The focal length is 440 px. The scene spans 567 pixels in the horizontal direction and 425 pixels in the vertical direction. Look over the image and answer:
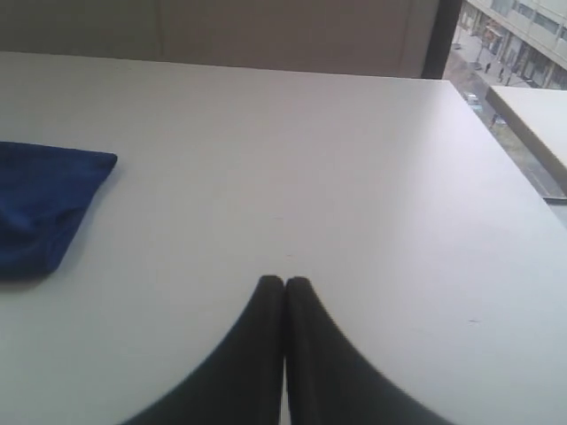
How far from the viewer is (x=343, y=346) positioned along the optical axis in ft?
0.27

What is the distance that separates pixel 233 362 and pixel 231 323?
0.744 ft

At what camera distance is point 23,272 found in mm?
311

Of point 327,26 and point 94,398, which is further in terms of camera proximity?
point 327,26

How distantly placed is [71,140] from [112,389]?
313mm

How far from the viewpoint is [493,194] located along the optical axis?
43.4 centimetres

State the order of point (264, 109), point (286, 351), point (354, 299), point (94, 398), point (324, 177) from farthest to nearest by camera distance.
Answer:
1. point (264, 109)
2. point (324, 177)
3. point (354, 299)
4. point (94, 398)
5. point (286, 351)

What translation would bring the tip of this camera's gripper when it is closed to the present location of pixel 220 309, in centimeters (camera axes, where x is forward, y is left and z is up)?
(18.2, 4.2, -4.8)

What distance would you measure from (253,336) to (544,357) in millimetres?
275

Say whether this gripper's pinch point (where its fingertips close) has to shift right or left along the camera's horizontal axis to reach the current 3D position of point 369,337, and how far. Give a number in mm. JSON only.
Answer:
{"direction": "right", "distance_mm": 58}

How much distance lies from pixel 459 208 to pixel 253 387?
385 millimetres

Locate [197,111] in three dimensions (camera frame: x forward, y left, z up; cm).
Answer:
(55.4, 10.8, 10.5)

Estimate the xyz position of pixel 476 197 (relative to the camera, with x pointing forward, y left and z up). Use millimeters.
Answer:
(428, -189, -4)

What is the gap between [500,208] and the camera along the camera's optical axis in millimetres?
415

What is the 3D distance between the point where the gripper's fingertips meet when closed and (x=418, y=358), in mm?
194

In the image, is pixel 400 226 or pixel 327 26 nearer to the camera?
pixel 400 226

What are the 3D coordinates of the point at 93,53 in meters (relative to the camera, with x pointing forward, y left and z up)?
(0.861, 0.369, 0.275)

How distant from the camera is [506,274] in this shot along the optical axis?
0.34 meters

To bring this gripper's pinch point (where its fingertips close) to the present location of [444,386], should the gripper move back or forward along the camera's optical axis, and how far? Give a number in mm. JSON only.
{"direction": "forward", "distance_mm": 143}

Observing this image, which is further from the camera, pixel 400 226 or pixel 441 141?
pixel 441 141

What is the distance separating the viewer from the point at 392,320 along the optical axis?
30.1 centimetres

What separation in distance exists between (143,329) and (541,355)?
258mm

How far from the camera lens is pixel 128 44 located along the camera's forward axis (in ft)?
2.81

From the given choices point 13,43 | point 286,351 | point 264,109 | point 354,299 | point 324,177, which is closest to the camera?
point 286,351

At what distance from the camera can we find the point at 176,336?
282 mm

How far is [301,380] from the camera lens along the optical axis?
7.2cm
